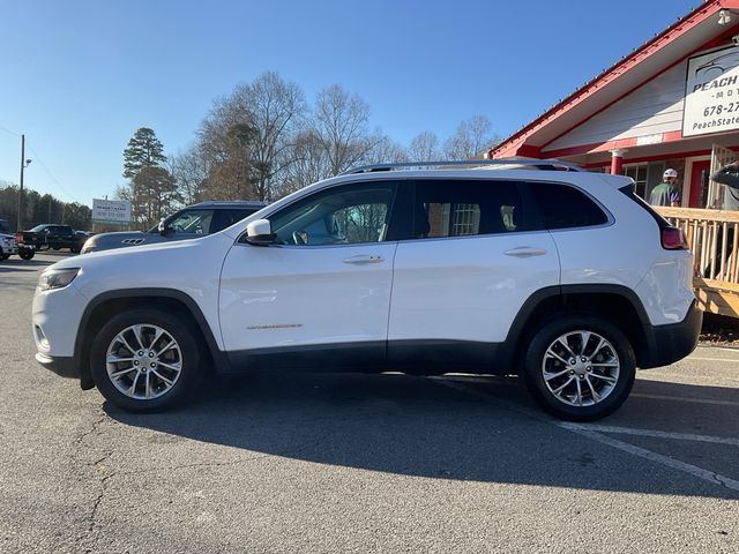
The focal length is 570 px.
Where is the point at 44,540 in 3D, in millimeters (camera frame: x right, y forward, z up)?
(-1528, 2697, -1241)

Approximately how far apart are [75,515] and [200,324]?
1652mm

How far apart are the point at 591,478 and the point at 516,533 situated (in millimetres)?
871

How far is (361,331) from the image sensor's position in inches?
169

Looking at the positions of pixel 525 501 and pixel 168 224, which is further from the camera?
pixel 168 224

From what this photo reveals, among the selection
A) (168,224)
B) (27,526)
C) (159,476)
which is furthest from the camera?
(168,224)

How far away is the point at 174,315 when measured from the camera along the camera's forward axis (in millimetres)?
4398

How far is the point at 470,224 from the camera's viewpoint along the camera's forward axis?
443cm

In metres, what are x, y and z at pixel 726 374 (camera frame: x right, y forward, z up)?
(3.84, 6.17, -1.05)

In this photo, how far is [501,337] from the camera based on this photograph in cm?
429

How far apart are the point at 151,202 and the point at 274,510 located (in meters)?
69.0

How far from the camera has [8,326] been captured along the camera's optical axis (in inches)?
324

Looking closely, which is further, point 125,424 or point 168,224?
point 168,224

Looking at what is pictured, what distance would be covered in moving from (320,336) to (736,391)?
4117mm

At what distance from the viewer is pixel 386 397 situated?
501 cm

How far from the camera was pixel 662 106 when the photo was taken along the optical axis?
11320 mm

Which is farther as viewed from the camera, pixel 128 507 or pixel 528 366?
pixel 528 366

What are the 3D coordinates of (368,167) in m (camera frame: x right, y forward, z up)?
(0.00, 4.67, 0.89)

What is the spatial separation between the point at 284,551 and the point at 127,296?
97.0 inches

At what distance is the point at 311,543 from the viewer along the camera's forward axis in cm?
271

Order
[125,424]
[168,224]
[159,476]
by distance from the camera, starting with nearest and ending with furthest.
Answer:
1. [159,476]
2. [125,424]
3. [168,224]

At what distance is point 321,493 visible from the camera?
10.6 ft

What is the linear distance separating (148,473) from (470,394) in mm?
2856
